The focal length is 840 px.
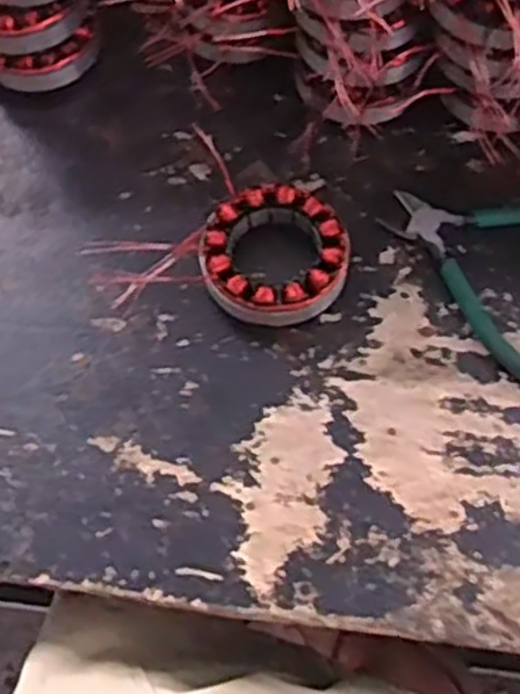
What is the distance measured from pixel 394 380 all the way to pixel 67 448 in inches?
7.47

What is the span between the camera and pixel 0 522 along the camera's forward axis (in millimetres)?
468

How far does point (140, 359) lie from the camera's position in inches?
19.72

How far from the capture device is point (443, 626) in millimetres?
432

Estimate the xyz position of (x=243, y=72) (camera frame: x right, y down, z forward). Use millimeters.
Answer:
(-12, -193, 575)

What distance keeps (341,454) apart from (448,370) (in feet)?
0.27

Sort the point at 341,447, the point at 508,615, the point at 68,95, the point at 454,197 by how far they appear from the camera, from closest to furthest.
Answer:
the point at 508,615
the point at 341,447
the point at 454,197
the point at 68,95

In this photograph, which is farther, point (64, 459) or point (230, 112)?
point (230, 112)

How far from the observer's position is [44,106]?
1.917 feet

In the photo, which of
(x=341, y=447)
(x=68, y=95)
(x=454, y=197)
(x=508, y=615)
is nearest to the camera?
(x=508, y=615)

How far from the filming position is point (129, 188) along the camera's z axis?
0.55m

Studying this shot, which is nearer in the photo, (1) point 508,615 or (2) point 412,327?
(1) point 508,615

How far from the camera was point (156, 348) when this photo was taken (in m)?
0.50

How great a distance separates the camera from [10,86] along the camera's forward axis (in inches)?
22.80

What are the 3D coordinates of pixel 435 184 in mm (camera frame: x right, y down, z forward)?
(114, -106, 537)

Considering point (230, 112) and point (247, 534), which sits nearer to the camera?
point (247, 534)

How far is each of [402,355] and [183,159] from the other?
198 mm

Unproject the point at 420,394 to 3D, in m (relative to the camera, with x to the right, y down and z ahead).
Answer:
(0.092, 0.027, 0.486)

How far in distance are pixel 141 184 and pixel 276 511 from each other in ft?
0.76

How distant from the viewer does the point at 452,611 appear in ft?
1.43

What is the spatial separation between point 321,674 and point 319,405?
0.22m

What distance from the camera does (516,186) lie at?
535 mm

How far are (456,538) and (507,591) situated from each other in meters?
0.03
